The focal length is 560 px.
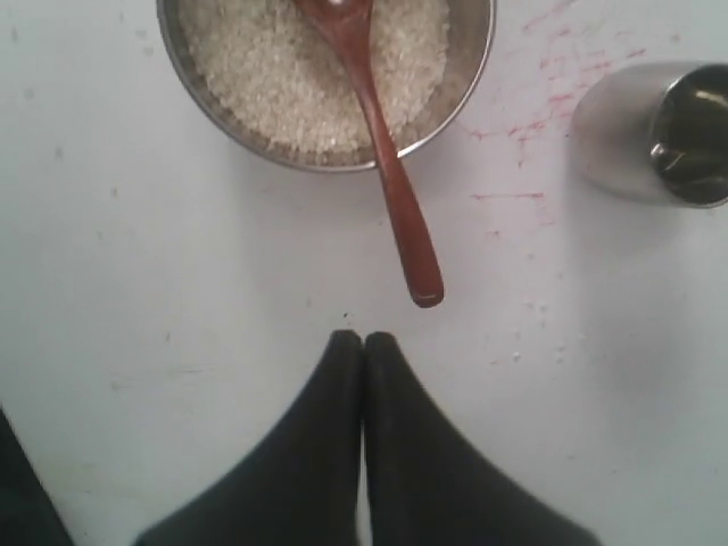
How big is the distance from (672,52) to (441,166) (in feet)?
0.53

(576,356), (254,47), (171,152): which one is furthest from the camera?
(576,356)

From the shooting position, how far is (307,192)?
0.31m

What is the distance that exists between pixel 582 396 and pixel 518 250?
0.11 meters

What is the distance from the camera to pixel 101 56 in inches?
11.09

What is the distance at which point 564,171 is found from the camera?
13.39 inches

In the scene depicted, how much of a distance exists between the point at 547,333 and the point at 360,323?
0.12 meters

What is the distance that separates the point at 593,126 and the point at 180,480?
30.4cm

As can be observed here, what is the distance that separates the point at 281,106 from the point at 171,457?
8.26 inches

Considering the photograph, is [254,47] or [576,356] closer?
[254,47]

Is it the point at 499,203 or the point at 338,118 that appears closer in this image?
the point at 338,118

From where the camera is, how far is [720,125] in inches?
11.24

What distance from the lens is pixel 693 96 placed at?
276mm

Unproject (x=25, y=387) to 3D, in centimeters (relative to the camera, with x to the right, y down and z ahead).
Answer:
(-17.9, 7.5, 30.0)

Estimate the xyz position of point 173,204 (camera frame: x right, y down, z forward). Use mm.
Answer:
(-101, -23, 299)

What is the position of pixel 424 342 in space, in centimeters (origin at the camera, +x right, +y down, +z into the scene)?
(3.8, 5.9, 34.2)

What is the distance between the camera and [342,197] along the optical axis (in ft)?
1.04

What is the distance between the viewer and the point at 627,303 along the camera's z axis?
1.200 ft

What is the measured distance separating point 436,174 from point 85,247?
0.636 feet

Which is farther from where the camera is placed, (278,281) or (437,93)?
(278,281)

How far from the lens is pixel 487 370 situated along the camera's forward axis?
35.4 cm

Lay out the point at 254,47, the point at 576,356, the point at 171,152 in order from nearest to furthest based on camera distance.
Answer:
the point at 254,47
the point at 171,152
the point at 576,356

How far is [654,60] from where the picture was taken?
1.121 ft
